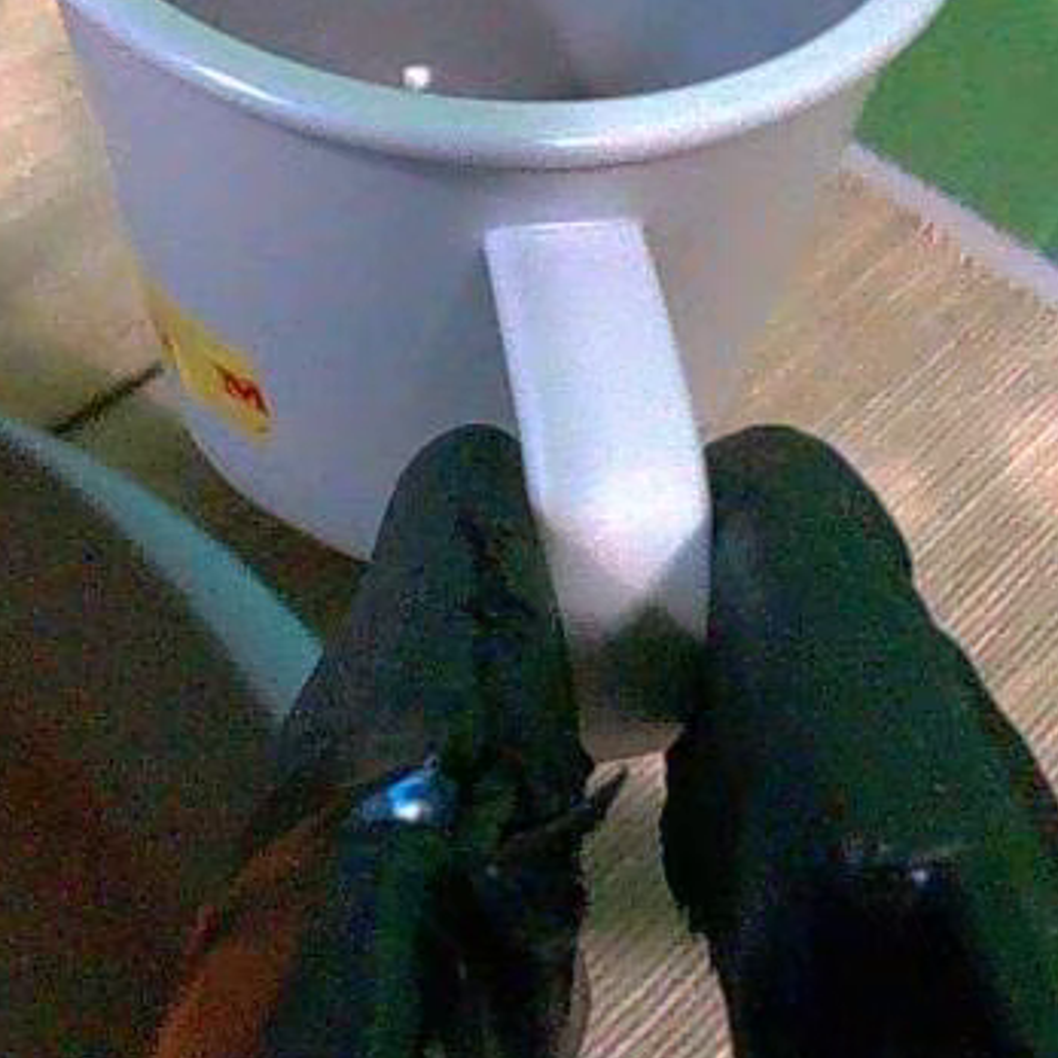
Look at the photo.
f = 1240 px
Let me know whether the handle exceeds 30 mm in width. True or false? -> False
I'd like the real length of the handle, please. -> 38 mm
